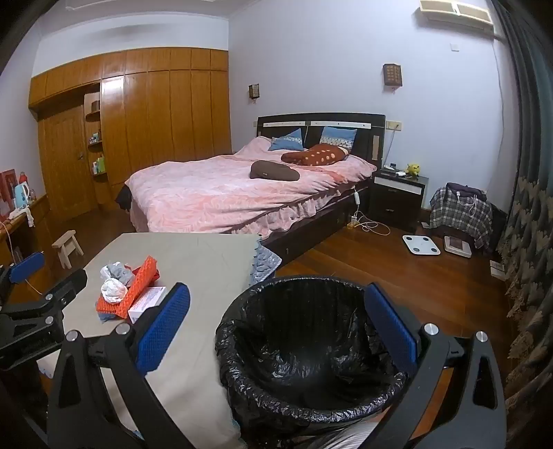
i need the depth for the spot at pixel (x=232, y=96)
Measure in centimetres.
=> I'd say 324.9 cm.
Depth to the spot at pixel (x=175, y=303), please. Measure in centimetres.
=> Close to 9.4 cm.
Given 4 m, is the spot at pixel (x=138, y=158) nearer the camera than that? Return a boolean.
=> True
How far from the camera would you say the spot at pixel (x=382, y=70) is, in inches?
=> Around 60.1 in.
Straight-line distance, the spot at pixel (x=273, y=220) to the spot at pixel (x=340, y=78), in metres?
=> approx 1.935 m
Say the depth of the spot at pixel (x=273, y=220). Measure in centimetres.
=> Somewhere near 116.3 cm.
